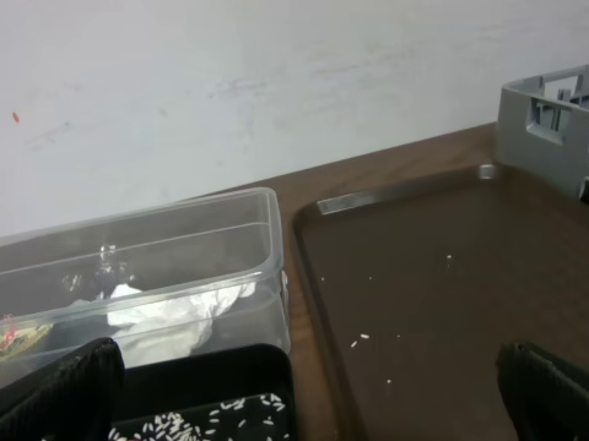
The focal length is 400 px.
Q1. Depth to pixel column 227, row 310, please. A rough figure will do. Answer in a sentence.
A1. The range from the camera to pixel column 227, row 310 is 27 centimetres.

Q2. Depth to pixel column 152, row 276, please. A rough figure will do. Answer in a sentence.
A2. The range from the camera to pixel column 152, row 276 is 39 centimetres.

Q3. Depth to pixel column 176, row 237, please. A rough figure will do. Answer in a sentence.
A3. The range from the camera to pixel column 176, row 237 is 38 centimetres.

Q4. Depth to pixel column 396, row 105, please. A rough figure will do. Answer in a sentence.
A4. The range from the camera to pixel column 396, row 105 is 63 centimetres.

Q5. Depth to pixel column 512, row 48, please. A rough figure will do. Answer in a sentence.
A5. The range from the camera to pixel column 512, row 48 is 62 centimetres.

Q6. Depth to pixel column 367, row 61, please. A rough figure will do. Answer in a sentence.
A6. The range from the camera to pixel column 367, row 61 is 58 centimetres.

